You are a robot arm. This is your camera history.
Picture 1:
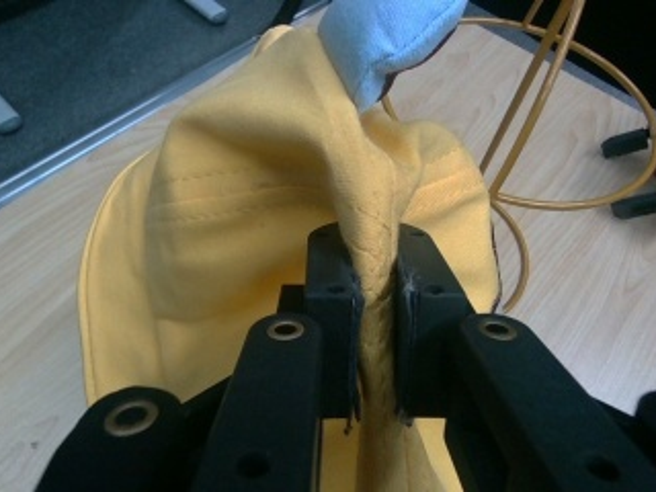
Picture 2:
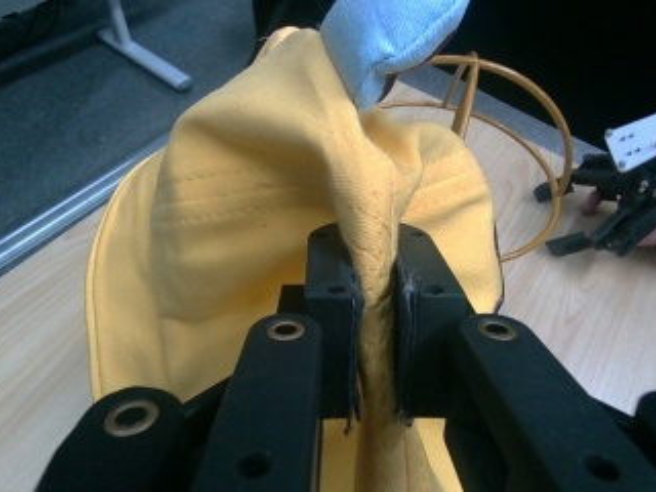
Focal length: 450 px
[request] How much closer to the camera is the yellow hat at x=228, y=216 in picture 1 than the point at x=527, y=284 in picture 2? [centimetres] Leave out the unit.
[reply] 33
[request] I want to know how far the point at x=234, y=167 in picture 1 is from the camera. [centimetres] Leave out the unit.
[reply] 13
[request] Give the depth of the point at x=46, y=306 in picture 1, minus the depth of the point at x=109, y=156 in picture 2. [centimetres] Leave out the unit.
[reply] -103
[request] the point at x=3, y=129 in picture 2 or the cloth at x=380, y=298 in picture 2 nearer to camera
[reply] cloth at x=380, y=298 in picture 2
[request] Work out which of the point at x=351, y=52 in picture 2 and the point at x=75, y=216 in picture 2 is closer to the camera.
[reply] point at x=351, y=52 in picture 2
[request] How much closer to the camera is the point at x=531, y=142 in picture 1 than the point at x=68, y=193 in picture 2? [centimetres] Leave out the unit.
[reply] 81
